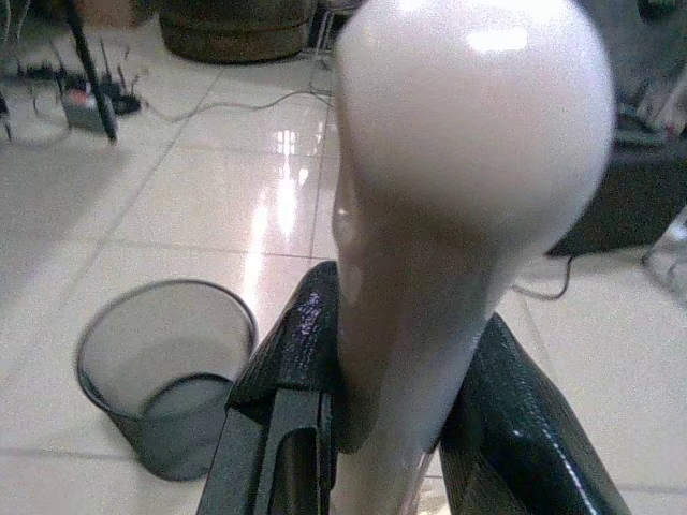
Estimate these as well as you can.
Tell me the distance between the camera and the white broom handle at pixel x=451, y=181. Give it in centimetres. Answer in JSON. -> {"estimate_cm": 5.5}
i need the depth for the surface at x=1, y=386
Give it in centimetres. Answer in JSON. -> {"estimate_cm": 76.8}
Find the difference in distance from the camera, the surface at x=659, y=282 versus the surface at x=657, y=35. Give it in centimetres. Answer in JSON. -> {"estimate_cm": 18.1}
